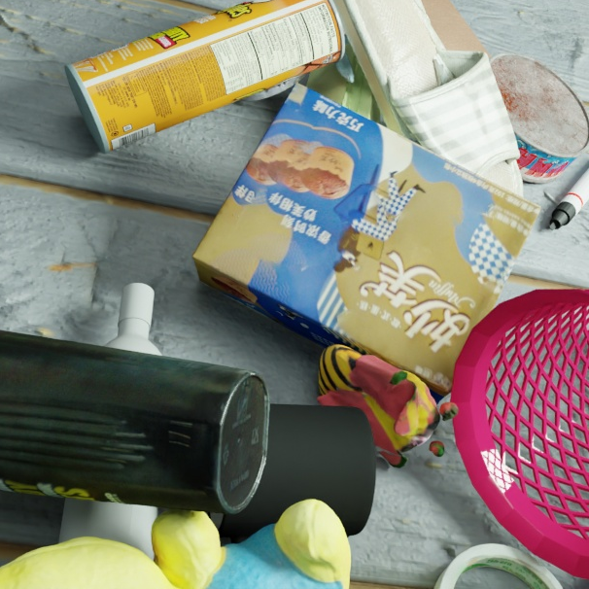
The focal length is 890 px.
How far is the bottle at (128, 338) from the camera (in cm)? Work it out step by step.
Edge pixels: (138, 282), (107, 538)
Actual size ~ 15.9 cm
Apparent size = sqrt((138 - 107)**2 + (538 - 282)**2) = 258 px
Depth = focal length * actual size / apparent size = 890 * 15.9 / 258 = 54.8 cm
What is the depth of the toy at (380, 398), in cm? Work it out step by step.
Edge pixels: (319, 360), (444, 450)
Actual size ~ 10.3 cm
Apparent size = sqrt((444 - 319)**2 + (450 - 360)**2) = 154 px
Depth = focal length * actual size / apparent size = 890 * 10.3 / 154 = 59.5 cm
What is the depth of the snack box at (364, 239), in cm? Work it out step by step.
Edge pixels: (239, 177), (494, 307)
Actual size ~ 21.0 cm
Apparent size = sqrt((494 - 239)**2 + (307 - 177)**2) = 286 px
Depth = focal length * actual size / apparent size = 890 * 21.0 / 286 = 65.3 cm
